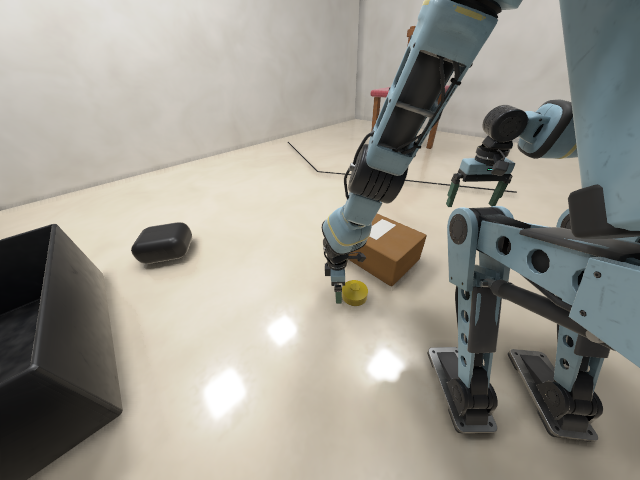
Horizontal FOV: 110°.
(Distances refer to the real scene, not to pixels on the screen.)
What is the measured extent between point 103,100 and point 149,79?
364mm

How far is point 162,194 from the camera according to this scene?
1.656 m

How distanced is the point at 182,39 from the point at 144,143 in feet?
2.896

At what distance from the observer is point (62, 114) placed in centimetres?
157.3

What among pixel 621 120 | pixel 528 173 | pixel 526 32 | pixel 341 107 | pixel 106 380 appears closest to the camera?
pixel 621 120

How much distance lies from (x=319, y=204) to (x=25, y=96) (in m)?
2.003

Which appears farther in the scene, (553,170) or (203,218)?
(553,170)

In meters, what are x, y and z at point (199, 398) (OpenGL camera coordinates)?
(-0.329, -0.433, -0.618)

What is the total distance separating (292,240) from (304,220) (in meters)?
0.187

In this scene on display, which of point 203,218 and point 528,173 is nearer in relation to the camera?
point 203,218

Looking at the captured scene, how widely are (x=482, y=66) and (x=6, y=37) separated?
3473 mm

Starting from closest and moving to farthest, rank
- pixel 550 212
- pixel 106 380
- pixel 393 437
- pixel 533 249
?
pixel 533 249 → pixel 393 437 → pixel 106 380 → pixel 550 212

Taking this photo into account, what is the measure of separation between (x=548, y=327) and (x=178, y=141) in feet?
8.919

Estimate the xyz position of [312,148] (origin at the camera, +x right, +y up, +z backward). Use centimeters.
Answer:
(-7.8, 95.3, -235.5)

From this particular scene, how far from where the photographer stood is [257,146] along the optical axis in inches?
99.04

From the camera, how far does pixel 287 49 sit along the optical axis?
7.716 ft

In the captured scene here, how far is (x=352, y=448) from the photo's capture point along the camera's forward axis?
52.3cm

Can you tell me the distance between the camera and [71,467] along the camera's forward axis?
521 millimetres

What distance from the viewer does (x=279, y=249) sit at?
1097 mm

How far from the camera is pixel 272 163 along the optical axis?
6.753 ft

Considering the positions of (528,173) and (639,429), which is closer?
(639,429)

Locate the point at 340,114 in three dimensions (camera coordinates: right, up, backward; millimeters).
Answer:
(289, 1769, -3185)

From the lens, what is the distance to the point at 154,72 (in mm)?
1781
